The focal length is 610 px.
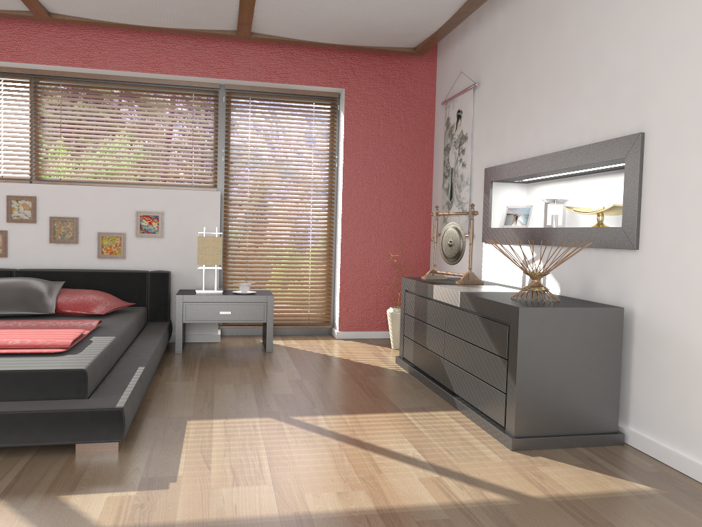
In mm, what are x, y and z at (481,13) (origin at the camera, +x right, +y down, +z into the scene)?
(932, -1783, 4337)

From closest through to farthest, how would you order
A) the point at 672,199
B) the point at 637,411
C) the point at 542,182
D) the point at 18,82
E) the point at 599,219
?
the point at 672,199
the point at 637,411
the point at 599,219
the point at 542,182
the point at 18,82

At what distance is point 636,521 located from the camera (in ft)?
6.39

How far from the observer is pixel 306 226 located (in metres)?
5.25

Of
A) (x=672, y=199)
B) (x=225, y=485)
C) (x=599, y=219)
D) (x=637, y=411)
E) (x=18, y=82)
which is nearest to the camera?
(x=225, y=485)

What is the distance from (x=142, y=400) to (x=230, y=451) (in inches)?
36.1

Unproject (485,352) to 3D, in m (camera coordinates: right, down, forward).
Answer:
(0.63, 0.42, 2.88)

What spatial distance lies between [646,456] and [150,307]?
3.44 metres

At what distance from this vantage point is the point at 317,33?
443 cm

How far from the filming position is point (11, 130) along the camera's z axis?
474 centimetres

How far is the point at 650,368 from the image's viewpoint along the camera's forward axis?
2581 mm

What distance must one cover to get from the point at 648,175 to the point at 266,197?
329 cm

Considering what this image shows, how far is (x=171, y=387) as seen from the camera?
344 centimetres

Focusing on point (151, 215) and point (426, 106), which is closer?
point (151, 215)

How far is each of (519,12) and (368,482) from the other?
118 inches

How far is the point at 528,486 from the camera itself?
2.21m

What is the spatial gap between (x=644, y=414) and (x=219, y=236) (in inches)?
130

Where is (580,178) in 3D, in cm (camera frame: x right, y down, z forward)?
(134, -49, 354)

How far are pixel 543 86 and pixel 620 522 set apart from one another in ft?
7.93

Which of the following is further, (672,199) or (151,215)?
(151,215)

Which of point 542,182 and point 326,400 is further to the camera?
point 542,182

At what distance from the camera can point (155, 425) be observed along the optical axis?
9.10 ft

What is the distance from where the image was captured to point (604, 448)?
2630 millimetres
